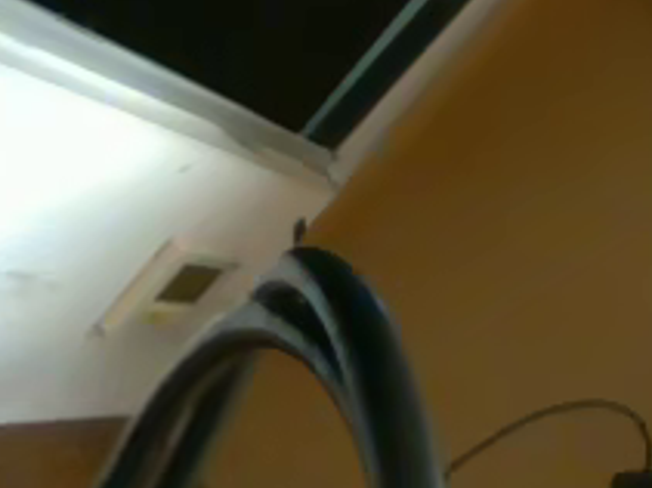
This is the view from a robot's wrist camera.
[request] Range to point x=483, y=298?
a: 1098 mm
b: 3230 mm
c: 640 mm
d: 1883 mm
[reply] a: 1098 mm
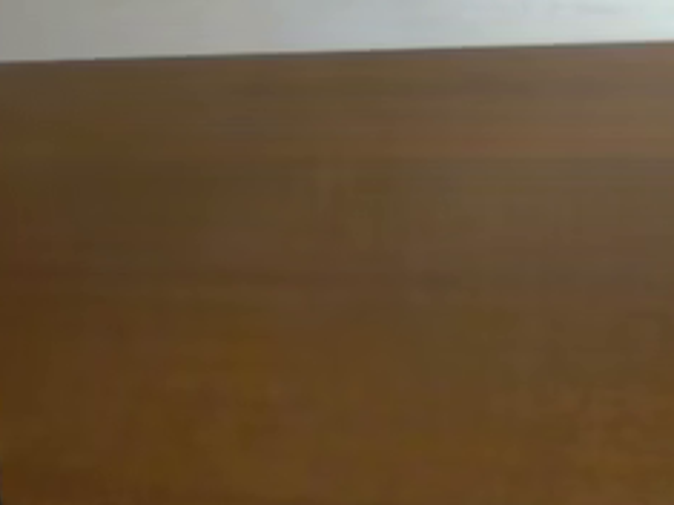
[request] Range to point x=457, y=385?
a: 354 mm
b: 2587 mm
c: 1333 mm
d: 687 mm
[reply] a: 354 mm
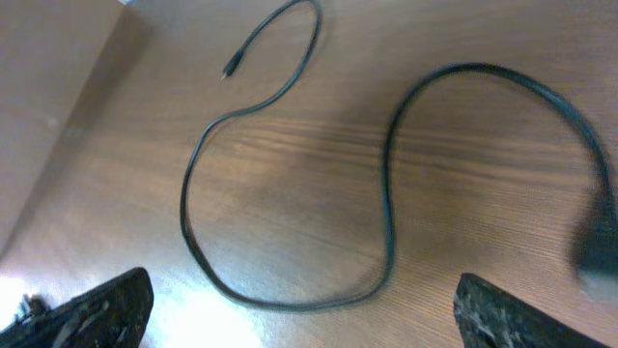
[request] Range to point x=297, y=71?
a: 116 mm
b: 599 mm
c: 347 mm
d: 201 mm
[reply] c: 347 mm
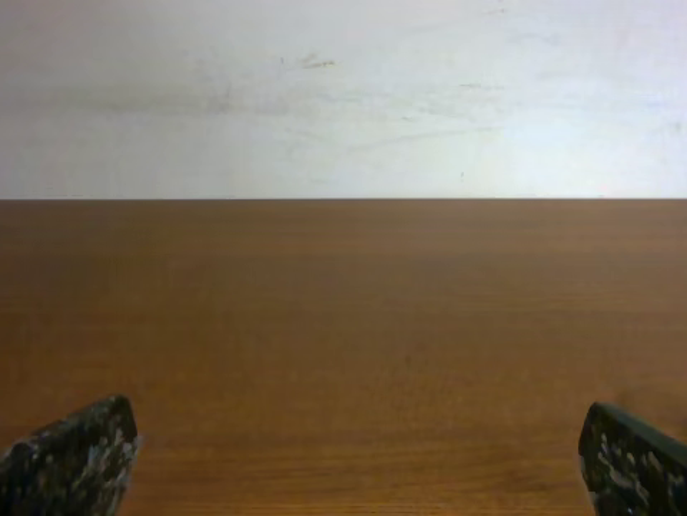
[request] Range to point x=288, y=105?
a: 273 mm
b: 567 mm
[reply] b: 567 mm
